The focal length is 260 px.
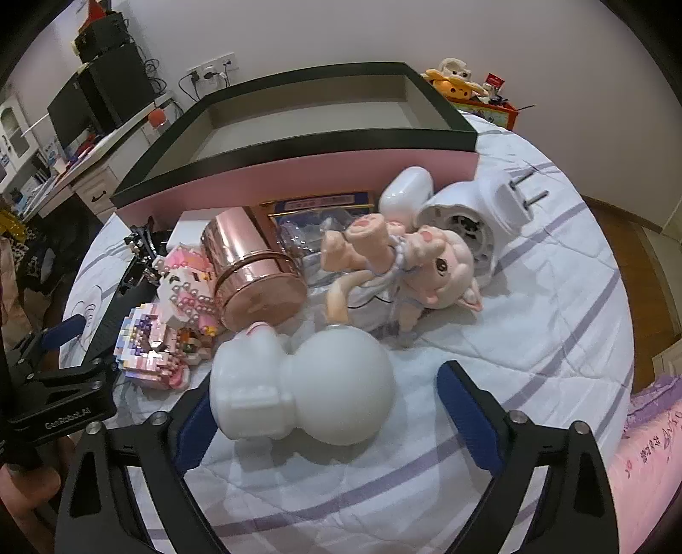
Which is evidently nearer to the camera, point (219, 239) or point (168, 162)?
point (219, 239)

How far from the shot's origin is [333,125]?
0.790 ft

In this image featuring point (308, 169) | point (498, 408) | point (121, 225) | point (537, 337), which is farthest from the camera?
point (121, 225)

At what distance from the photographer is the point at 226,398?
3.06 inches

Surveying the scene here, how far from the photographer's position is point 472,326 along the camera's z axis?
0.396ft

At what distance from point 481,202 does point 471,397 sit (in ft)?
0.287

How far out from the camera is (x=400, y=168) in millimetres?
142

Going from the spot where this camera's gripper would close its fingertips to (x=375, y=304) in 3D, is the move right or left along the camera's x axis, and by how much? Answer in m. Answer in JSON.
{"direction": "right", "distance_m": 0.019}

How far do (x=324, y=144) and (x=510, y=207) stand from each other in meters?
0.104

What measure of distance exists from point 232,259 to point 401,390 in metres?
0.098

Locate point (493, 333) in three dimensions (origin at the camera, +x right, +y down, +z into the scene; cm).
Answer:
(8.1, 2.1, 11.7)

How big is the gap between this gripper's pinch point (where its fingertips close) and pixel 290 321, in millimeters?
34

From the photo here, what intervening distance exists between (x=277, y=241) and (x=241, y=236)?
0.73 inches

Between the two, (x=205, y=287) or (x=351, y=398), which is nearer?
(x=351, y=398)

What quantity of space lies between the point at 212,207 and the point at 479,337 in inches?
7.39

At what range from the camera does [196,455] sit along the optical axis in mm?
67

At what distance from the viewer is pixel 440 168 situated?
0.138 m

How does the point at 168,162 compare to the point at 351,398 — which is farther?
the point at 168,162

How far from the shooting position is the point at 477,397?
0.077 meters

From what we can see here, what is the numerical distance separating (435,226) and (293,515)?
0.157m

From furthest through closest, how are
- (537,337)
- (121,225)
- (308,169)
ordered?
(121,225) > (308,169) > (537,337)

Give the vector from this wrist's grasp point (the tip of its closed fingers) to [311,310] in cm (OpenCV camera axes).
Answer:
(-1.4, -2.7, 1.0)

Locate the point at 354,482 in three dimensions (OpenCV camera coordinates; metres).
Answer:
(0.008, 0.081, 0.091)

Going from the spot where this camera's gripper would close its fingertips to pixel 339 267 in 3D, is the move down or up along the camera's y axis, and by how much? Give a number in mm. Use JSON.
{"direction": "up", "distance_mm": 46}

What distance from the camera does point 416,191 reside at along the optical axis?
130 mm

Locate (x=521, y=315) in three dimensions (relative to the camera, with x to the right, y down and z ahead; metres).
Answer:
(0.103, 0.013, 0.119)

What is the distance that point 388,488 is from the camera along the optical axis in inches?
3.44
